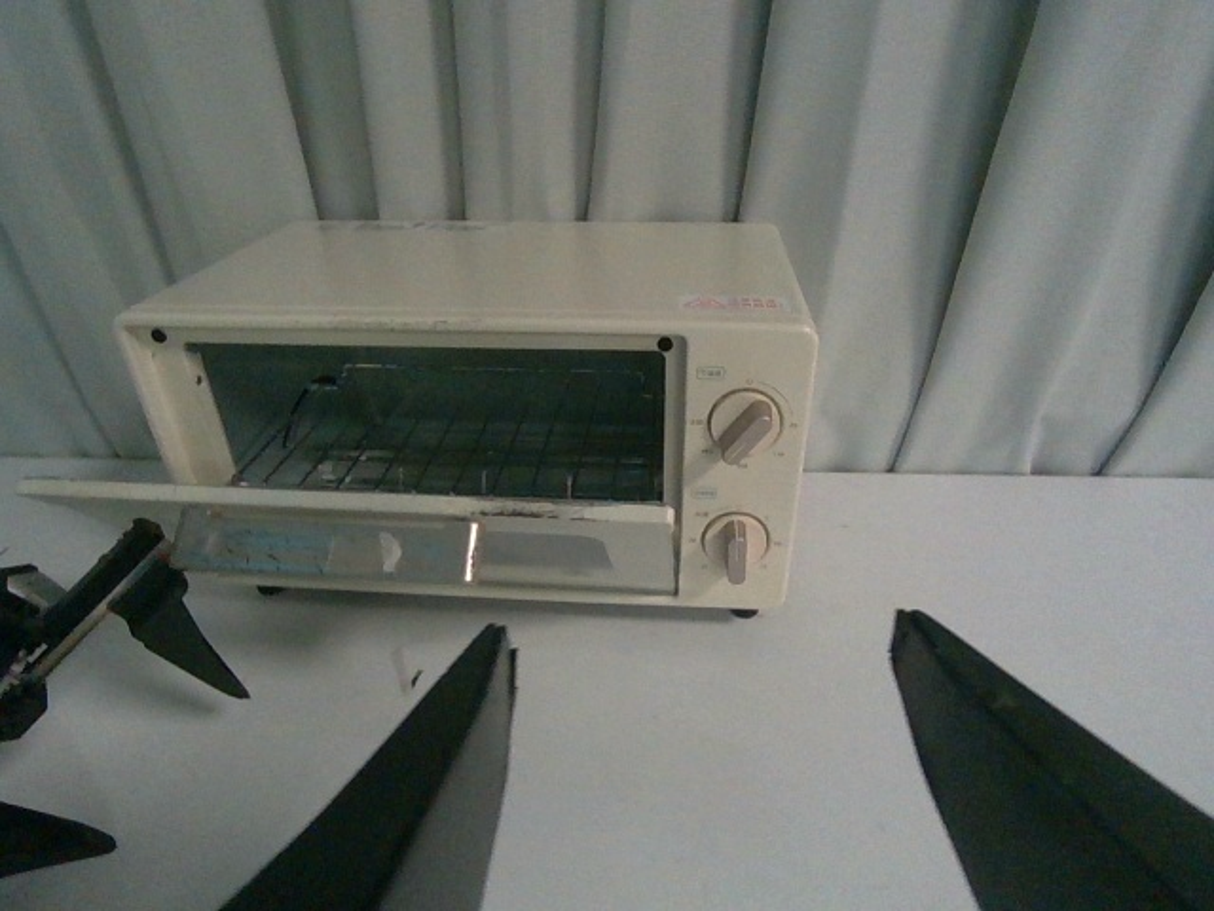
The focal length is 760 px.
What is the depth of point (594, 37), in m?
0.47
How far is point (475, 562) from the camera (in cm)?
30.4
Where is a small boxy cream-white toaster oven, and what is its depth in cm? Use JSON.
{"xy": [554, 412], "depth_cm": 58.9}
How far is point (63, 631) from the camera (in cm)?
31.0
